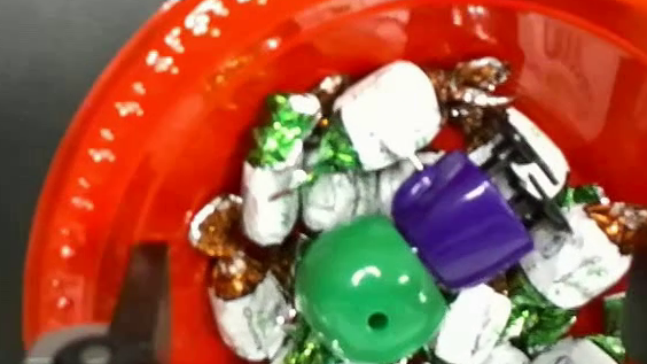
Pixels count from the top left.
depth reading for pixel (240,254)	0.202 metres.
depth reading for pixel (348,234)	0.188 metres.
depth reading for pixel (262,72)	0.181 metres.
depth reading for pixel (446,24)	0.190 metres.
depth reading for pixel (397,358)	0.189 metres.
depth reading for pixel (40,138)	0.210 metres.
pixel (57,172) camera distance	0.162 metres.
